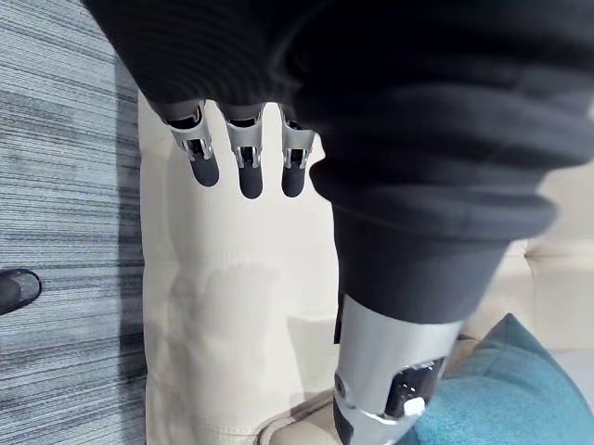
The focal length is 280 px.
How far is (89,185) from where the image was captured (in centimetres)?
53.3

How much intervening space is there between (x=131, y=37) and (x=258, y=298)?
269 mm

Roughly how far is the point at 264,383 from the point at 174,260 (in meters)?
0.18

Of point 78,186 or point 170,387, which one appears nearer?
point 170,387

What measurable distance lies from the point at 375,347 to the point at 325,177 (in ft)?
0.14

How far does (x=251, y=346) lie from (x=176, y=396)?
0.12 metres

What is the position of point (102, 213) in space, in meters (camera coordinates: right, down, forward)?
(-0.389, -0.033, 0.542)

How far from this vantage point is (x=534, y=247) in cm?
70.2

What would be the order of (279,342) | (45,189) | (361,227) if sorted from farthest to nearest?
(45,189)
(279,342)
(361,227)

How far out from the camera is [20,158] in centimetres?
47.5

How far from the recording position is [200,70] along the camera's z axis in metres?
0.07

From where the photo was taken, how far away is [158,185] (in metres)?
0.39

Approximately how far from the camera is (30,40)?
48.9cm

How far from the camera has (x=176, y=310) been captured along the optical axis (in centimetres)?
33.7

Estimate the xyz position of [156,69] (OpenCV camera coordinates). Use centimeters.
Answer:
(-3.7, -4.0, 7.1)

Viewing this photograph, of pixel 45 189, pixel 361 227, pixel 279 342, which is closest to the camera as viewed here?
pixel 361 227

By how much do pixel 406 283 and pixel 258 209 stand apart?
0.862ft

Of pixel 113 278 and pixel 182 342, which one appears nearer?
pixel 182 342

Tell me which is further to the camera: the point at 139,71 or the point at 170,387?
the point at 170,387

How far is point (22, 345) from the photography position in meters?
0.46

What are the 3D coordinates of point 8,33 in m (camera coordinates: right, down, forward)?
(-0.512, -0.341, 0.470)

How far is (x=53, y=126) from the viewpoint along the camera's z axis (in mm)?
506

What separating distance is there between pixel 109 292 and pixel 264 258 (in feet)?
1.37
